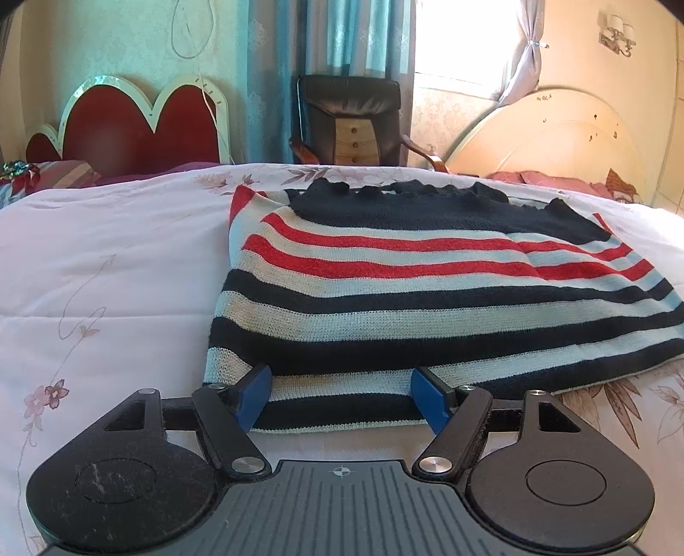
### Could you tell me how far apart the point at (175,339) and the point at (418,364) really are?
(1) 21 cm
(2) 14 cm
(2)

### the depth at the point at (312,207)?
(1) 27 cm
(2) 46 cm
(1)

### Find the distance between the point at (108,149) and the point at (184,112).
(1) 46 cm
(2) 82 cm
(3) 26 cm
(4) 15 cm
(1)

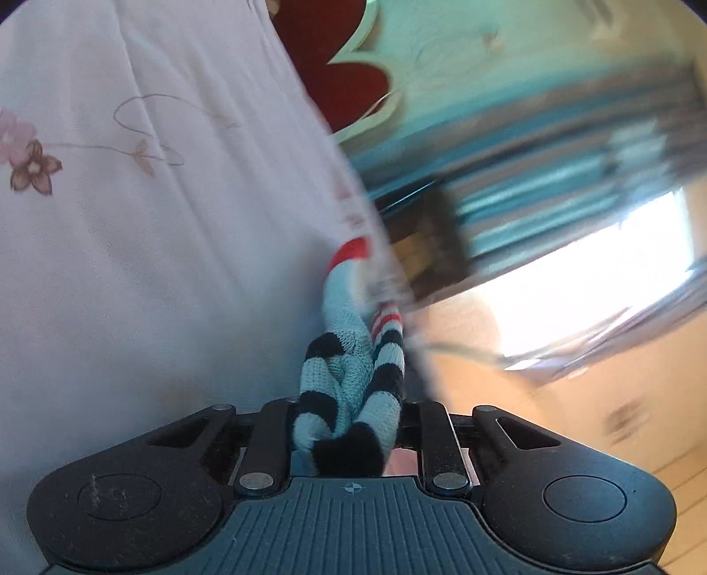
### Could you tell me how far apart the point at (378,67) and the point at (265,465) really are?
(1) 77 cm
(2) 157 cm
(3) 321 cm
(2)

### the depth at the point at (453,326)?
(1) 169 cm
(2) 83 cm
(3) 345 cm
(1)

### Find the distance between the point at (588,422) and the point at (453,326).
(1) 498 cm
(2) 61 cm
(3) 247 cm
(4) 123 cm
(4)

